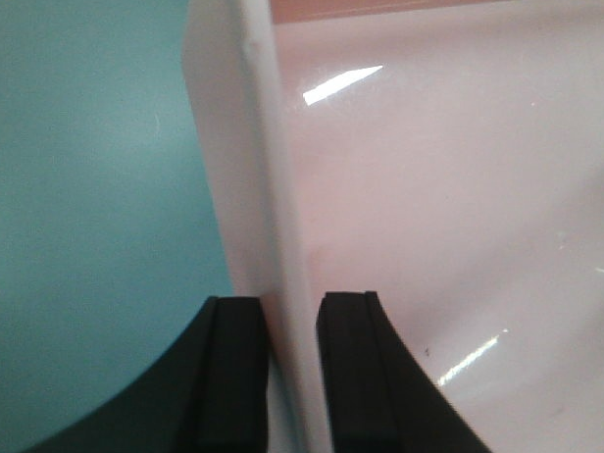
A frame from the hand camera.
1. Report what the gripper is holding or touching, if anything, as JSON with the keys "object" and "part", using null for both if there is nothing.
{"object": "glossy pale pinkish object", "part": "raised edge"}
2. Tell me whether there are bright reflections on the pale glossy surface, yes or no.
Yes, there are.
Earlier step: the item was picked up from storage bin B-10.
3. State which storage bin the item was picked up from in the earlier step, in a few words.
Bin B-10
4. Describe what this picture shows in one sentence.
A close-up view shows two black gripper fingers on either side of the edge of a glossy, pale pinkish object, with a blue-green surface to the left.
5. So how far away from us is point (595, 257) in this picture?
Close to 241 mm.
